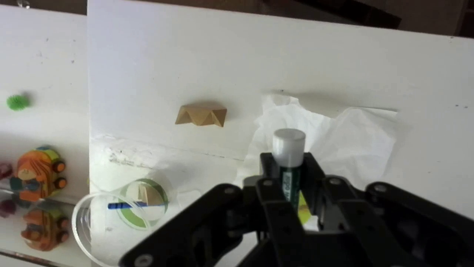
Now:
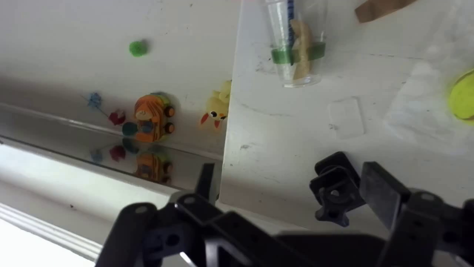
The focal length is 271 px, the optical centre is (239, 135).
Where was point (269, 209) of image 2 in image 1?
out of view
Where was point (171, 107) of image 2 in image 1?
[60, 162]
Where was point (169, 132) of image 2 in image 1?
[59, 187]
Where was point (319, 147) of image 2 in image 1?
hidden
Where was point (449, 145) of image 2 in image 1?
hidden
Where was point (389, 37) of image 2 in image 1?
[219, 141]
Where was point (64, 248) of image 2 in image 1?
out of view
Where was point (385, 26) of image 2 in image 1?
[214, 132]
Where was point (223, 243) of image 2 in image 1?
on the gripper
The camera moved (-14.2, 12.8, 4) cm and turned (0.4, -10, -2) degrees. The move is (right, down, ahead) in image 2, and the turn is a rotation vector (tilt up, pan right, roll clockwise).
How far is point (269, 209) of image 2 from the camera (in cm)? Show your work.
In image 1: out of view, so can't triangulate
Depth ≈ 42.8 cm
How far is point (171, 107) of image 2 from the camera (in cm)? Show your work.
In image 1: (60, 162)
Lens distortion: small
With the camera's turn undone = (60, 162) rotated by (-0.4, 10, 2) degrees = (121, 156)
Shift in x = 121 - 171 = -50 px
Pixels from centre = 121 - 239 = -118 px
Depth = (focal length × move right - pixels from centre × move ahead) / shift = (271 × (-14.2) - (-118) × 4) / (-50) = (-3848.2 - (-472)) / (-50) = -3376.2 / (-50) = 67.5 cm
